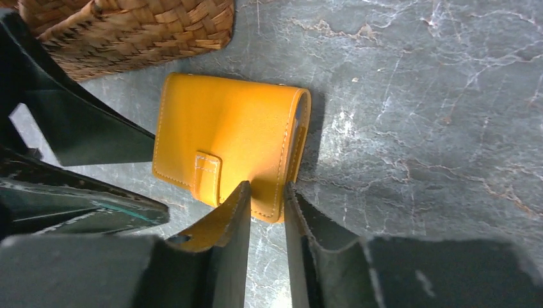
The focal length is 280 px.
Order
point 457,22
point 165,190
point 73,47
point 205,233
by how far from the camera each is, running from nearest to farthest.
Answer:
point 205,233 → point 457,22 → point 73,47 → point 165,190

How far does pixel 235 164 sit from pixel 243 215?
2.45 inches

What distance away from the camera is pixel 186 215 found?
223 mm

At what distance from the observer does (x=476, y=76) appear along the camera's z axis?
109 mm

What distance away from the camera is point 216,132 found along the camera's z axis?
0.161 meters

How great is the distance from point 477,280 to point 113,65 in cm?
25.5

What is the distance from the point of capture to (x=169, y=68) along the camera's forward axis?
0.217m

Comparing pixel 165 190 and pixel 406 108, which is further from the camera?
pixel 165 190

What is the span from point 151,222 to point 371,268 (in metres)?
0.158

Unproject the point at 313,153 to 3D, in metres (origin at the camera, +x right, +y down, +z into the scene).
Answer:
(0.024, -0.001, 0.153)

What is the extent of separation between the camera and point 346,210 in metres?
0.146

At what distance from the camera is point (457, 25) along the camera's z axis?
0.365ft

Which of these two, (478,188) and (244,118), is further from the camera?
(244,118)

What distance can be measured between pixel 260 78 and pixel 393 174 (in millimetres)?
93

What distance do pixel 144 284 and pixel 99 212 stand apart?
13.8 centimetres

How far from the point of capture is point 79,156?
193mm

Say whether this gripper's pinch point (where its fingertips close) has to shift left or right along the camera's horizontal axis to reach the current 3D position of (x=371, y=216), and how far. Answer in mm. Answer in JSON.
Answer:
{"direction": "right", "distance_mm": 53}

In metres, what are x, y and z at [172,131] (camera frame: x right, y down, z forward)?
(-0.064, -0.015, 0.181)

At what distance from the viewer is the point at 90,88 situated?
29.4 centimetres

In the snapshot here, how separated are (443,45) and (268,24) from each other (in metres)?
0.092

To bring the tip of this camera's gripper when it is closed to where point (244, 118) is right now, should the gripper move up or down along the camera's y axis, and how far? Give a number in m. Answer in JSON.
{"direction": "up", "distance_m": 0.037}

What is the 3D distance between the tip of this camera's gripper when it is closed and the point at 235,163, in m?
0.022

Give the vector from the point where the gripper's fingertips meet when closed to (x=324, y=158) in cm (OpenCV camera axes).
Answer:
(3.1, -1.5, 0.1)

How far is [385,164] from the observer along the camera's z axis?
0.133 metres

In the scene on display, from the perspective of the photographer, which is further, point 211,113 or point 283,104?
point 211,113

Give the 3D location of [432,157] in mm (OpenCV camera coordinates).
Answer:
(71, 1, 121)

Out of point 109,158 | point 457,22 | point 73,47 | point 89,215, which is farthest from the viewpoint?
point 109,158
